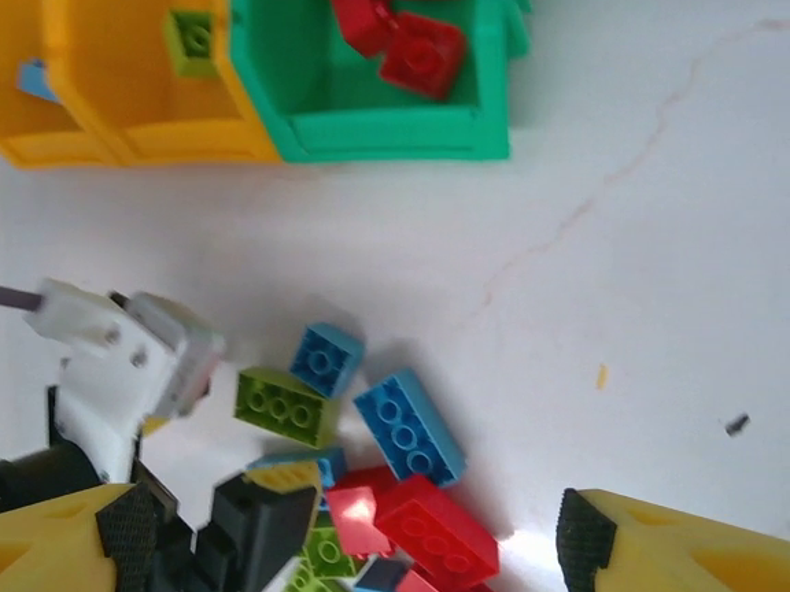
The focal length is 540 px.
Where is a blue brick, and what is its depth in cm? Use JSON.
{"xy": [401, 415], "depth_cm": 28.9}
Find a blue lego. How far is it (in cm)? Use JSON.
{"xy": [32, 82], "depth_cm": 37.4}
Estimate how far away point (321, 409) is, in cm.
32.3
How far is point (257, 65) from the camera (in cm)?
24.6
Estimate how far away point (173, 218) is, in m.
0.38
